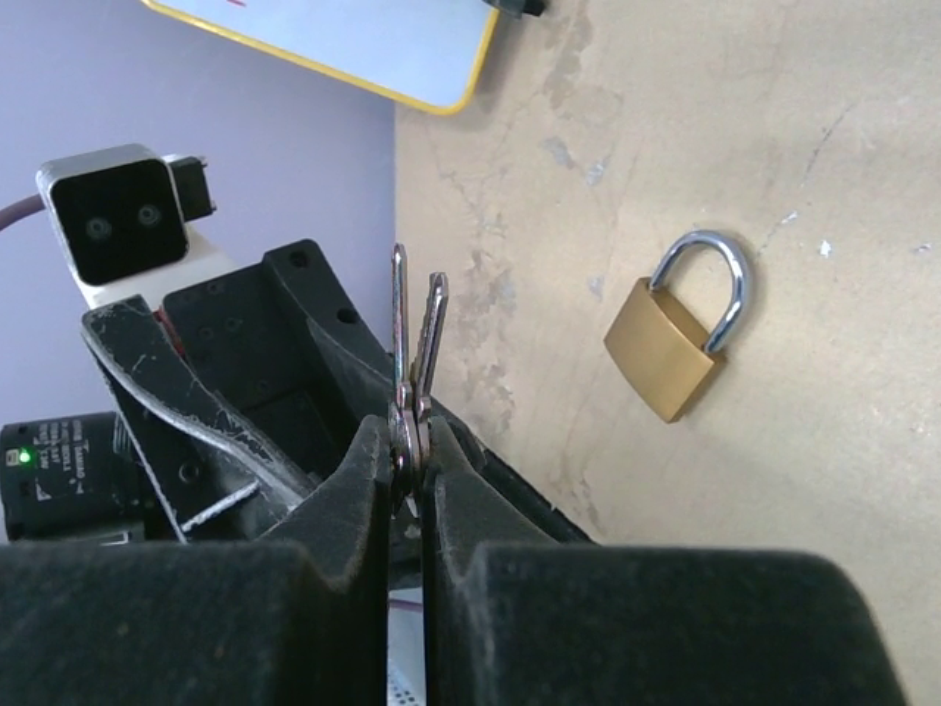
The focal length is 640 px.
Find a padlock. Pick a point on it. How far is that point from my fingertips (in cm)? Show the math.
Where the fingertips would meet: at (407, 428), depth ~ 15.0 cm
Padlock: at (665, 352), depth ~ 34.1 cm
Ahead = object depth - fingertip depth = 34.1 - 15.0 = 19.1 cm
Right of the fingertips ~ 13.6 cm
Down from the fingertips ~ -2.1 cm
Distance = sqrt(ahead**2 + right**2 + down**2) = sqrt(19.1**2 + 13.6**2 + (-2.1)**2) = 23.5 cm
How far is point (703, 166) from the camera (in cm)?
32.0
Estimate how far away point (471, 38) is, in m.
0.44
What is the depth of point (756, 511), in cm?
32.1
